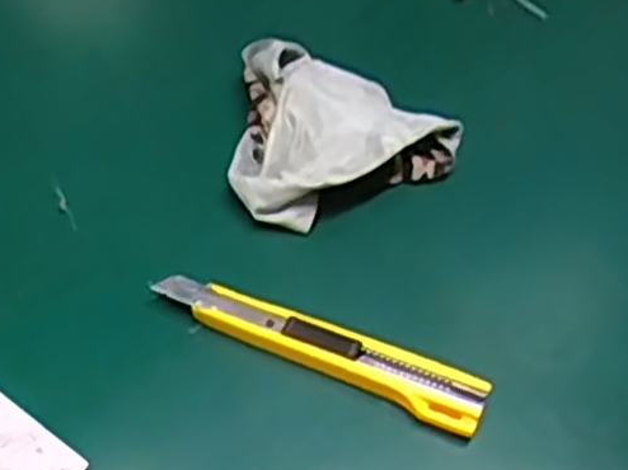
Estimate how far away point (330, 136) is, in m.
0.404
